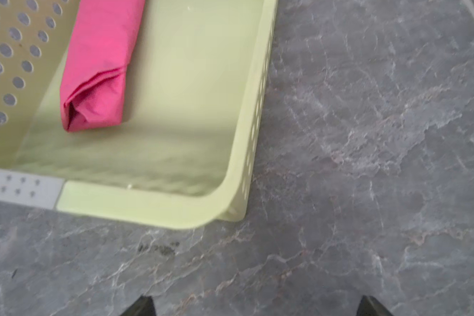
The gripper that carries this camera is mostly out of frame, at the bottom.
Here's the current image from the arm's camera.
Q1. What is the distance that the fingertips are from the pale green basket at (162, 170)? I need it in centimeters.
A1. 11.8cm

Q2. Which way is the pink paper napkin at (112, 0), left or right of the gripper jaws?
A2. Left

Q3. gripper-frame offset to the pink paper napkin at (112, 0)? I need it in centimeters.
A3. 11.9cm left, 11.9cm up, 18.5cm forward

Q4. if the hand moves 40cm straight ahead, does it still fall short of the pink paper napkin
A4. Nope

